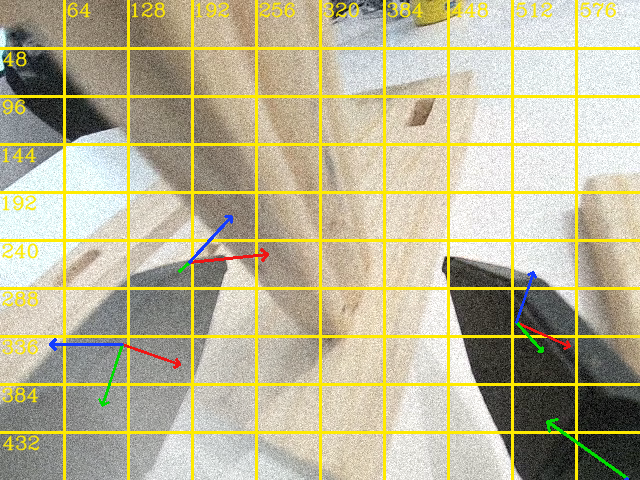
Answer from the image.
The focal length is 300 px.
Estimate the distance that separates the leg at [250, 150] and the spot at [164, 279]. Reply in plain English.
roughly 0.037 m

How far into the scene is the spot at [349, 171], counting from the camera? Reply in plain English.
I'd say 0.084 m.

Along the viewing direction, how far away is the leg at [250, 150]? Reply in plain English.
It's roughly 0.055 m from the lens.

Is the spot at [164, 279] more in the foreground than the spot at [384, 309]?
Yes.

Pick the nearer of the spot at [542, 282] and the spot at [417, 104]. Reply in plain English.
The spot at [542, 282] is nearer.

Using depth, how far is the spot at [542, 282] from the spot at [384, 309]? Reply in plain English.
approx 0.048 m

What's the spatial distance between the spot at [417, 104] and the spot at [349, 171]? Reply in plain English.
About 0.146 m, straight-line.

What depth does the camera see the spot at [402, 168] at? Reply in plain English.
Somewhere near 0.146 m.

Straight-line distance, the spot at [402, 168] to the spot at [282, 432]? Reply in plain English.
My estimate is 0.120 m.

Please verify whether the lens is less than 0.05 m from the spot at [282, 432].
No.

